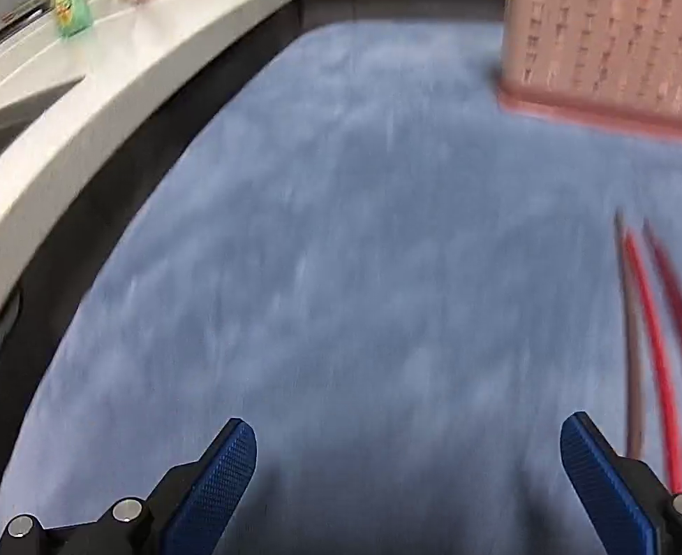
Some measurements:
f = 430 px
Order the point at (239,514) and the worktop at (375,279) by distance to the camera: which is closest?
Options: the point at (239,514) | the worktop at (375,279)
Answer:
the point at (239,514)
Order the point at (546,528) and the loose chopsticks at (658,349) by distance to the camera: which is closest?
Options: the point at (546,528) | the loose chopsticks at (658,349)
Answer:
the point at (546,528)
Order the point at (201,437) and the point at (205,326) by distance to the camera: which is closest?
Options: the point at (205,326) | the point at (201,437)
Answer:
the point at (201,437)
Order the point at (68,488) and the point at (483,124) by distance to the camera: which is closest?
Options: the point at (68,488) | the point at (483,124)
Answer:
the point at (68,488)
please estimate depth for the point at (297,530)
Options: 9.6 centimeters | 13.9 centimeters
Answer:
13.9 centimeters
